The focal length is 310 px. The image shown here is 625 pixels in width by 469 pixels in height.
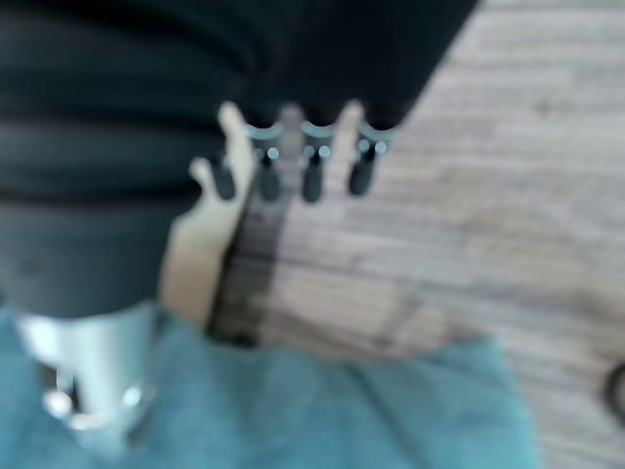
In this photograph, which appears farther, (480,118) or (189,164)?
(480,118)

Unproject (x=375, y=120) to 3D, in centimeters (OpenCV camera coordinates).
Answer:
(2.6, -4.3, 10.3)

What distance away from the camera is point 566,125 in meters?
0.265

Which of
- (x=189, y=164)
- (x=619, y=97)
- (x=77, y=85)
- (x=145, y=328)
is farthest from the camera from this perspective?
(x=619, y=97)

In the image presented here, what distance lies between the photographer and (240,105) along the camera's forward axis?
0.304 feet

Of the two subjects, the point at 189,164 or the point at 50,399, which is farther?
the point at 50,399

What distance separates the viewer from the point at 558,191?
0.265 metres

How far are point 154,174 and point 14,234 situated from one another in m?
0.031

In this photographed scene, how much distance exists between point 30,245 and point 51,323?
0.139 ft

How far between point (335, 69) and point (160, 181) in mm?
48

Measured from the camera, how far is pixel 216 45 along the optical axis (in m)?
0.051

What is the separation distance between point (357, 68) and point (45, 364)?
14.2 cm

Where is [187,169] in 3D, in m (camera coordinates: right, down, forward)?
(-0.024, -0.018, 0.068)

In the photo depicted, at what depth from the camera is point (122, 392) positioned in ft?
0.424

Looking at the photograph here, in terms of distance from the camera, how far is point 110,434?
142mm

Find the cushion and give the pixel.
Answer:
(322,411)

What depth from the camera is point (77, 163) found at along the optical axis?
0.179ft

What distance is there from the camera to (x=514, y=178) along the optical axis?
0.281 meters
